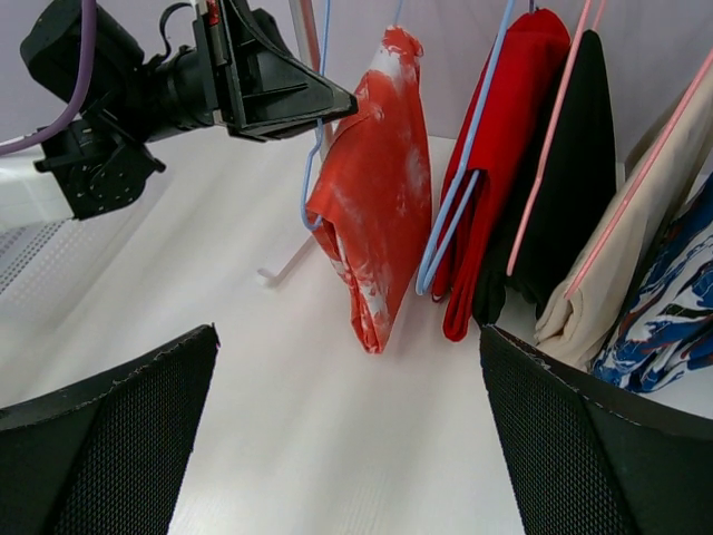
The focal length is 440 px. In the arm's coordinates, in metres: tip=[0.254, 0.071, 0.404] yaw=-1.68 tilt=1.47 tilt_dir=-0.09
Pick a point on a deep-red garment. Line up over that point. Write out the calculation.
Deep-red garment: pixel (501, 146)
Going straight down, the gripper lands at: (414, 490)
Gap right in the image: about 0.100 m
Gap up in the image: about 0.197 m
Image right, in the arm's axes = (cos(yaw), sin(yaw)) = (cos(-1.68), sin(-1.68)) = (-0.109, -0.994)
Image up, in the arm's axes = (-sin(yaw), cos(yaw)) = (0.994, -0.109)
Move = gap right * image right + gap up * image up = 0.100 * (-0.109, -0.994) + 0.197 * (0.994, -0.109) = (0.185, -0.121) m
New position = tip + move = (0.254, 0.071) + (0.185, -0.121) = (0.439, -0.050) m
Length of the move = sqrt(0.185^2 + (-0.121)^2) = 0.221 m
Lined up before moving (within 0.02 m)? 0.221 >= 0.02, so no
